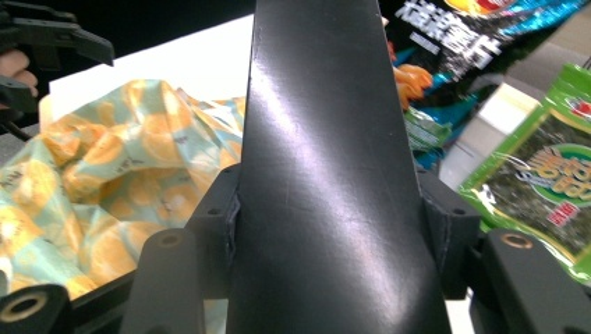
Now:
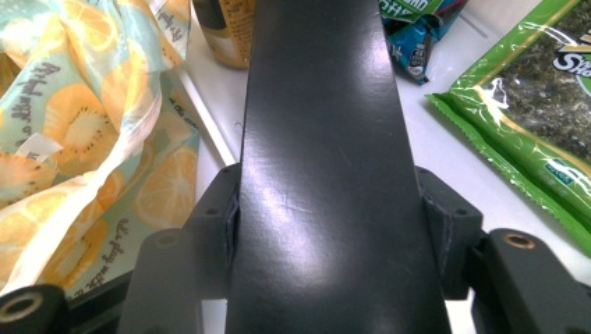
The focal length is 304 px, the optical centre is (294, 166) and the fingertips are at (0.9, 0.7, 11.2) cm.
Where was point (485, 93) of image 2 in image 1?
[479, 194]
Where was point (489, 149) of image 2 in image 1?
[489, 229]
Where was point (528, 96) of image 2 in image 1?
[506, 196]
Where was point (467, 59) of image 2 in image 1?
[464, 171]
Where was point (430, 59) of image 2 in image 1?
[440, 172]
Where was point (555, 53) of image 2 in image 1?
[516, 171]
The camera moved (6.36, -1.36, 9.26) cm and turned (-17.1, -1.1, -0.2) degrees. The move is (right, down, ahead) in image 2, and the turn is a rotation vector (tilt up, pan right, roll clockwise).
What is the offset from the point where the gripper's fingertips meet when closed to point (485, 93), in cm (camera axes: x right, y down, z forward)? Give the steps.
Same point in image 1: (479, 194)
Lens distortion: small
Corrected for the turn = (479, 194) rotated by (17.1, 1.1, 0.2) degrees = (490, 103)
Shift in y = 103 - 93 = 10 px
Pixels from centre = 103 - 166 = -63 px
Depth = (focal length * move down - pixels from centre * move ahead) / shift = (304 * (-1.36) - (-63) * 9.26) / 10 = (-413.44 - (-583.38)) / 10 = 169.94 / 10 = 17.0 cm
Right of the camera = (x - centre x) * depth / focal length = (485 - 294) * 17.0 / 304 = 10.7 cm
Down from the camera = (y - centre y) * depth / focal length = (93 - 166) * 17.0 / 304 = -4.1 cm
From the fingertips = (right, down, depth) - fingertips = (10.7, -4.1, 17.0) - (0.9, 0.7, 11.2) = (9.8, -4.8, 5.8) cm
Between the fingers? no
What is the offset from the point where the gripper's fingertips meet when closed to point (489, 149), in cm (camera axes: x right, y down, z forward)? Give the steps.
Same point in image 1: (489, 229)
Lens distortion: small, but the shift is too small to rely on once the turn is undone
Depth ≈ 16.7 cm
Right of the camera = (x - centre x) * depth / focal length = (489 - 294) * 16.7 / 304 = 10.7 cm
Down from the camera = (y - centre y) * depth / focal length = (149 - 166) * 16.7 / 304 = -0.9 cm
From the fingertips = (right, down, depth) - fingertips = (10.7, -0.9, 16.7) - (0.9, 0.7, 11.2) = (9.8, -1.6, 5.5) cm
Between the fingers? no
